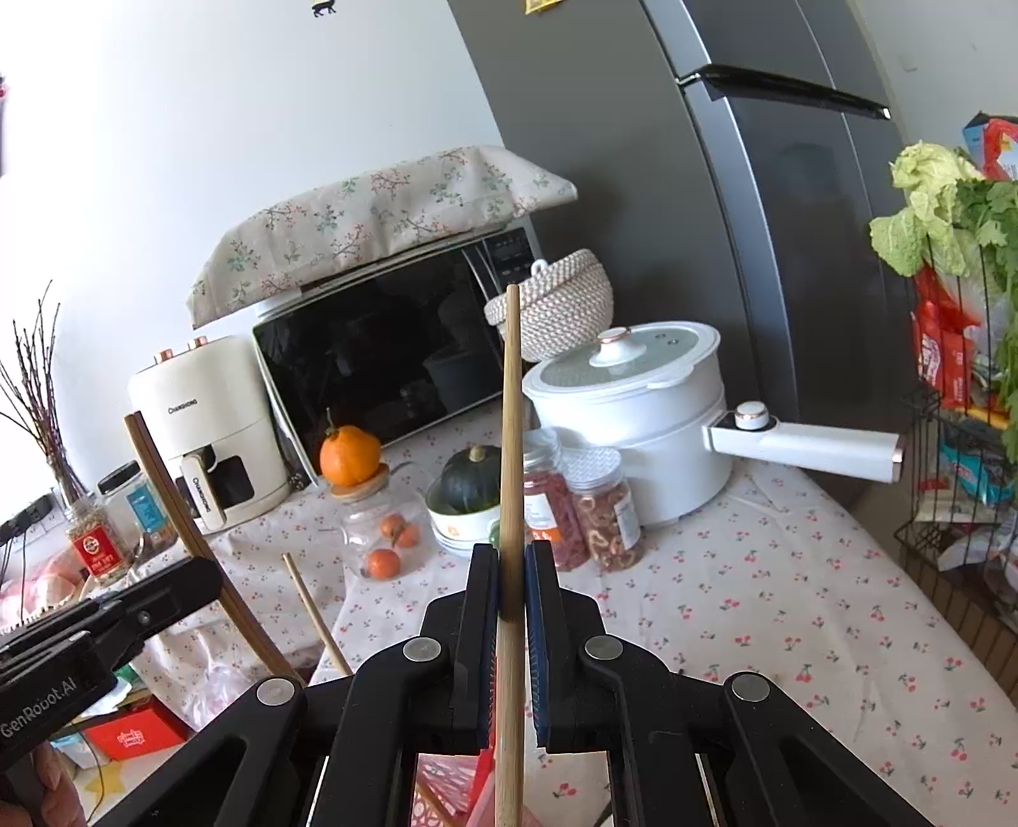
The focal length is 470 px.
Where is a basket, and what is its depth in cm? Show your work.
Position in the image: (567, 303)
Edges: (552, 263), (572, 348)
Apparent size = sqrt((572 - 552)^2 + (348 - 263)^2) = 87 px
True size: about 11.0 cm
Distance = focal length * true size / apparent size = 470 * 11.0 / 87 = 59.4 cm
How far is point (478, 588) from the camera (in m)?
0.100
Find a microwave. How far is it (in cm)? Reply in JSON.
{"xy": [390, 348], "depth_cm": 67.8}
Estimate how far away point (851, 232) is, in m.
0.633
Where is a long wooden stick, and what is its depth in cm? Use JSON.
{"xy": [510, 518], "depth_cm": 12.7}
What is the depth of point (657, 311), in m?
0.799
